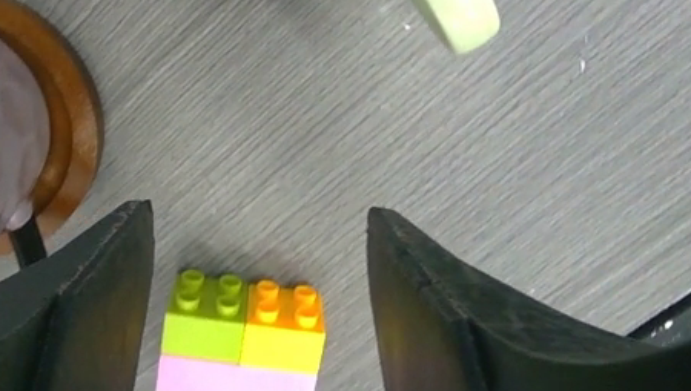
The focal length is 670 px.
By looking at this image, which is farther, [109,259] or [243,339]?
[243,339]

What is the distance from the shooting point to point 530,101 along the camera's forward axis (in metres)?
0.271

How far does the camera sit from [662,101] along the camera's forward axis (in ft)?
0.907

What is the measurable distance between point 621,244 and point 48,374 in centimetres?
27.0

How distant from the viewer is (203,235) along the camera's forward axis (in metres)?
0.280

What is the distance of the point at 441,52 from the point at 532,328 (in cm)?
19.1

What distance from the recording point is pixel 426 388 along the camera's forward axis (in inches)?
3.80

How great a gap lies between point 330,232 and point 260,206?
0.106ft

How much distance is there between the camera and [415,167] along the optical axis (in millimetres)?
278

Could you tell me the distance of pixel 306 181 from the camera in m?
0.275

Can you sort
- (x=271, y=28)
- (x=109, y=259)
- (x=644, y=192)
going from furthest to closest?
(x=644, y=192) > (x=271, y=28) > (x=109, y=259)

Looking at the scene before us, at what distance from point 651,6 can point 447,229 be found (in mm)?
117

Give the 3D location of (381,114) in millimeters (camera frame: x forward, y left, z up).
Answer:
(267, -14, 33)

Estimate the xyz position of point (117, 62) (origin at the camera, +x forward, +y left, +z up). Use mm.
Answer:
(247, 89, 52)

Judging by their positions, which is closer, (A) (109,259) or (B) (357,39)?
(A) (109,259)

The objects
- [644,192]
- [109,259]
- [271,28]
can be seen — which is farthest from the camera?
[644,192]

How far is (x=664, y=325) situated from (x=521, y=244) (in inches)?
3.16

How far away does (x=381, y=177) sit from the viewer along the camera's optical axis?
0.278 metres

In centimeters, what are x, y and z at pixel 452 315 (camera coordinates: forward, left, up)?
(8.8, -1.3, -1.5)

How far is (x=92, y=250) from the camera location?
0.359ft

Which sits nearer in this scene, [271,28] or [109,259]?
[109,259]

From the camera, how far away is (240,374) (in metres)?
0.270

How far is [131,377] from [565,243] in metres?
0.218
